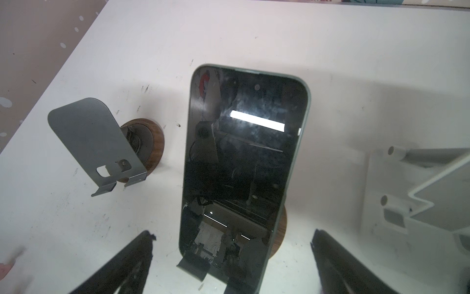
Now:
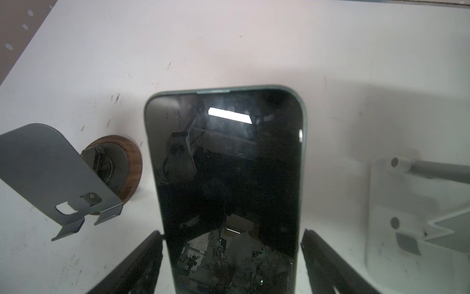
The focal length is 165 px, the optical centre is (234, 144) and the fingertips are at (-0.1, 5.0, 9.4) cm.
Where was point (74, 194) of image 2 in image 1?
[111, 159]
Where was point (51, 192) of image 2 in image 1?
[94, 155]
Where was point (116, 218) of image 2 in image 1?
[141, 184]
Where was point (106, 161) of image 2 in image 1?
[136, 138]
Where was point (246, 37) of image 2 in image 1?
[261, 37]
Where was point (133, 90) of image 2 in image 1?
[160, 82]
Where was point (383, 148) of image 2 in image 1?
[384, 140]
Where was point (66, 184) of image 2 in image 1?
[106, 150]
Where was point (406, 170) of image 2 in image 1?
[401, 158]
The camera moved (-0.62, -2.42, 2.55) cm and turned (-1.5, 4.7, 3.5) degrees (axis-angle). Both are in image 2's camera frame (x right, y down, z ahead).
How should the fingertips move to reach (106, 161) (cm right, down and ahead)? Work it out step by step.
In image 1: (136, 138)
Lens distortion: small, but non-square pixels can throw off triangulation
Depth by eye: about 20.4 cm
Right of the camera: about -15.8 cm
Down from the camera: about 1.9 cm
Offset = (right, down, depth) - fingertips = (-15.8, 1.9, 20.4) - (-0.1, 5.0, 9.4) = (-15.7, -3.1, 11.0) cm
If I closed now, would that point be between the fingertips? no
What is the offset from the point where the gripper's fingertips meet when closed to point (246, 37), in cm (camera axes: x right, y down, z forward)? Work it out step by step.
In image 1: (261, 37)
Lens distortion: small
Corrected for the turn = (261, 37) rotated by (1.5, -4.7, -3.5) degrees = (241, 31)
Shift in y = 31 - 37 = -6 px, too small to triangulate
Depth by eye: about 24.7 cm
Right of the camera: about 1.9 cm
Down from the camera: about -15.0 cm
Offset = (right, down, depth) - fingertips = (1.9, -15.0, 24.7) - (-0.1, 5.0, 9.4) = (2.0, -20.0, 15.3) cm
If I closed now, would that point be between the fingertips? no
